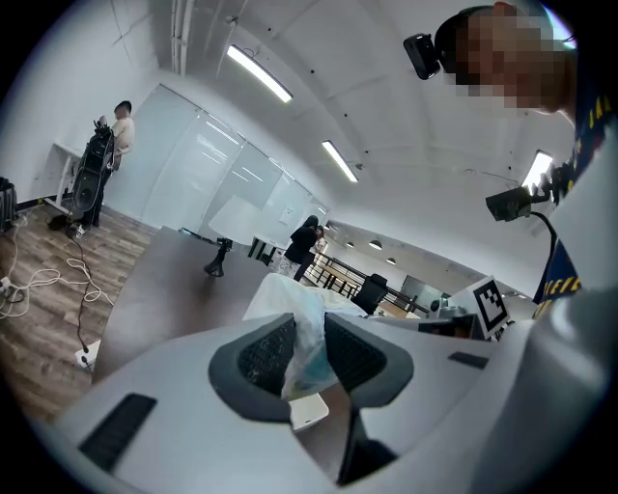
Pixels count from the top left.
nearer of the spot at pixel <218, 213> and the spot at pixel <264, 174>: the spot at pixel <218, 213>
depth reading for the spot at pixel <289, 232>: 12.8ft
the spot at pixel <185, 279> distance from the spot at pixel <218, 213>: 1.0ft
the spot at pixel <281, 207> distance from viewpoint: 11.5ft
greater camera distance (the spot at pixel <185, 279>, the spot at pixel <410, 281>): the spot at pixel <410, 281>
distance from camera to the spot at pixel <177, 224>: 7.1ft
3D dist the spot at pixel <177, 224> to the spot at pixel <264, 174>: 6.7ft
